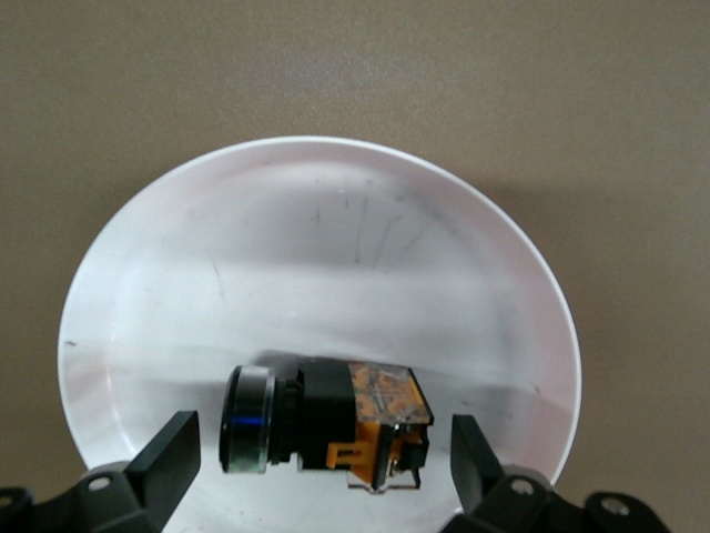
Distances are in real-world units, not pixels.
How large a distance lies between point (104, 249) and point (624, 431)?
8.14 inches

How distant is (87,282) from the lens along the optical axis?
14.5cm

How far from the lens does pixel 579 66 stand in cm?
13.8

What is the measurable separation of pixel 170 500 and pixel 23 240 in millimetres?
112

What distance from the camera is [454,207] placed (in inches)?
5.56

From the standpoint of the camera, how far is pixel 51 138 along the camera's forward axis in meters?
0.151

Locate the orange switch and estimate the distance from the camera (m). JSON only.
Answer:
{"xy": [353, 454], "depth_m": 0.138}

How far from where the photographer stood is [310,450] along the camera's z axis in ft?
0.448

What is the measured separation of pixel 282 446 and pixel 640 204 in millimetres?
147

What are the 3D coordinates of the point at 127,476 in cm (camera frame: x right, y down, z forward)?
(-6.1, 5.5, 11.2)

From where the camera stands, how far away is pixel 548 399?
0.517ft

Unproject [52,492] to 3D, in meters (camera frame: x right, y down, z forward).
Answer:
(-0.137, 0.100, 0.191)

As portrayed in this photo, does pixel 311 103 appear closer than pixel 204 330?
Yes

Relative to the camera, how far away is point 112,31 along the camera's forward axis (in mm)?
141

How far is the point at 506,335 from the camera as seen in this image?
0.158 metres

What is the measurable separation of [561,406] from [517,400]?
16 millimetres

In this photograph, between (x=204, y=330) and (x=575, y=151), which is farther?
(x=204, y=330)
